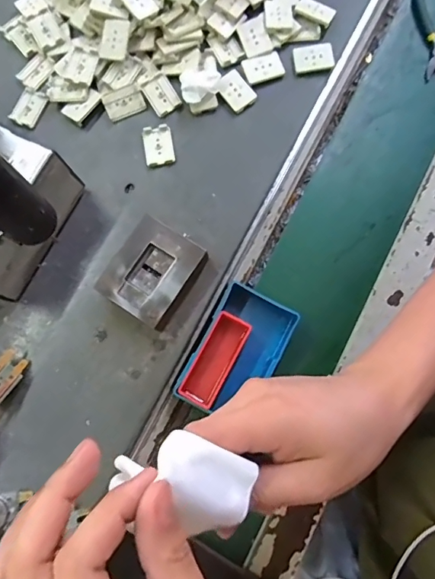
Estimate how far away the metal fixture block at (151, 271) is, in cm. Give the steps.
Edge pixels: (177, 233), (124, 310)
Real span: about 8.4 cm
Span in the image = sqrt((177 - 124)^2 + (310 - 233)^2) = 93 px
Focal length: about 450 px
Distance from the camera = focal length * real span / span in the image = 450 * 8.4 / 93 = 40.6 cm
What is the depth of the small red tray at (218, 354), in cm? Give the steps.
Edge pixels: (237, 316), (191, 405)
Real span: about 9.0 cm
Span in the image = sqrt((237 - 191)^2 + (405 - 316)^2) = 100 px
Distance from the camera = focal length * real span / span in the image = 450 * 9.0 / 100 = 40.5 cm
